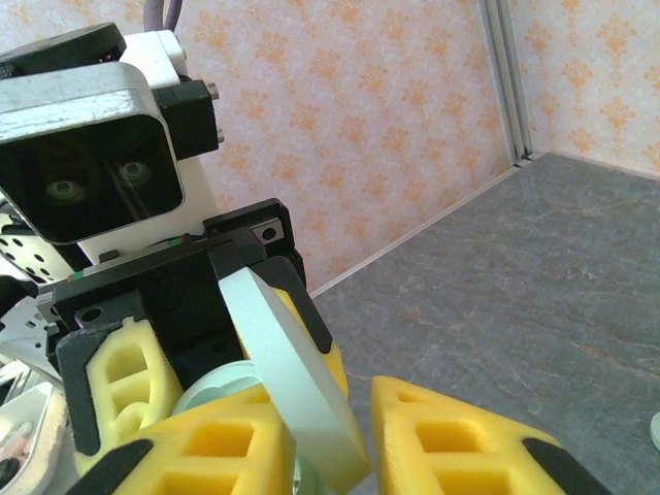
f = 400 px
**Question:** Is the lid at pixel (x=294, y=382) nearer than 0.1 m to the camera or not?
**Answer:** yep

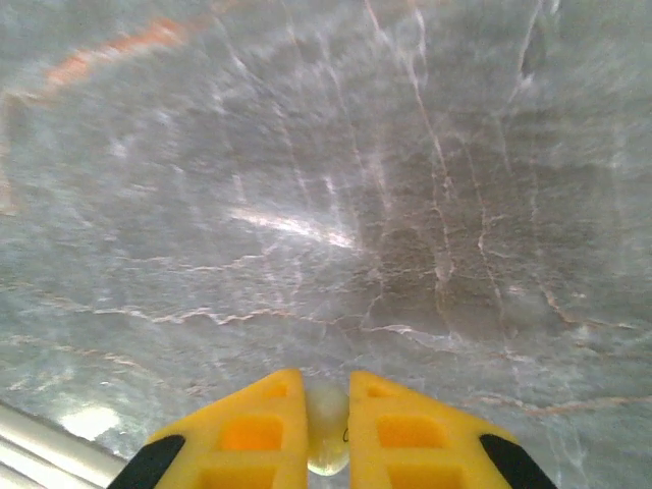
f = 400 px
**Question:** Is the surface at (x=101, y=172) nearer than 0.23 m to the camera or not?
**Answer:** yep

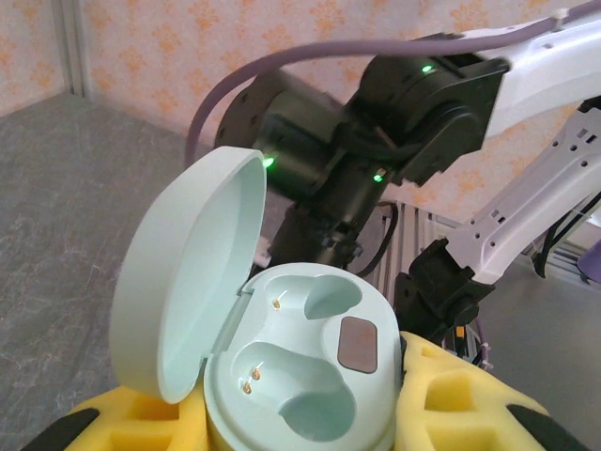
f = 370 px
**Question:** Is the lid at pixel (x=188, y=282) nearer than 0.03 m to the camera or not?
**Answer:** nope

